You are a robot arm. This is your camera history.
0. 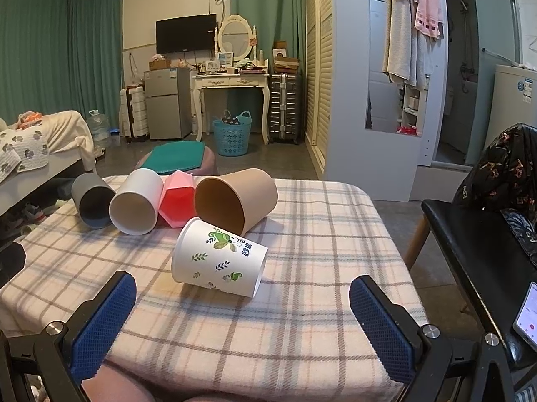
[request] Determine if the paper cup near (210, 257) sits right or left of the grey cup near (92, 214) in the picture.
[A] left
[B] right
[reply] B
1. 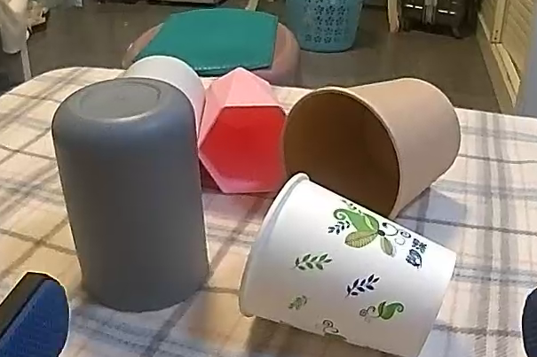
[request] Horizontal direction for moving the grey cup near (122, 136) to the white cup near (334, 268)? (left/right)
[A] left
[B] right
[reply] B
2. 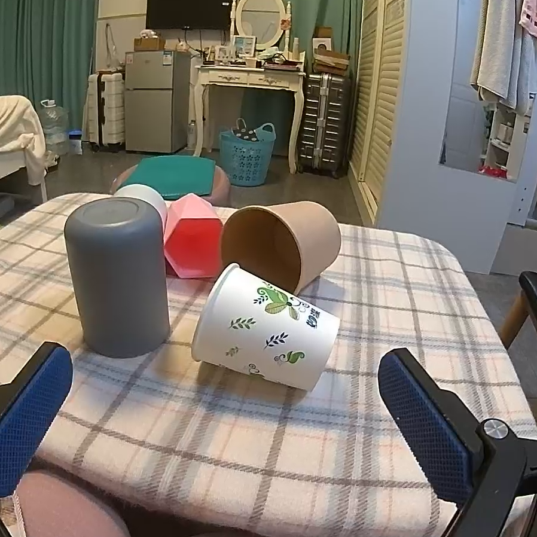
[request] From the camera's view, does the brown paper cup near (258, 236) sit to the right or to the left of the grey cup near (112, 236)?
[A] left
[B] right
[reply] B
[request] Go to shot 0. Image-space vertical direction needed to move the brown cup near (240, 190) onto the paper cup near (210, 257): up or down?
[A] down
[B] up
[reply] A
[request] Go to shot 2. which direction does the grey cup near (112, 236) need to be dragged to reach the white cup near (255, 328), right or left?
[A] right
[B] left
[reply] A
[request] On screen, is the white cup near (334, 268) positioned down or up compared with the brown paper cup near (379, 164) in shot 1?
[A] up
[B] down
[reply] B
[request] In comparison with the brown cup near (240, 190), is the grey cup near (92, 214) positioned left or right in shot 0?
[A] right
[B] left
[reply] B
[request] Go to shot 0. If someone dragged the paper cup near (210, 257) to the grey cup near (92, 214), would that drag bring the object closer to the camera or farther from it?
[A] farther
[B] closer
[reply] A
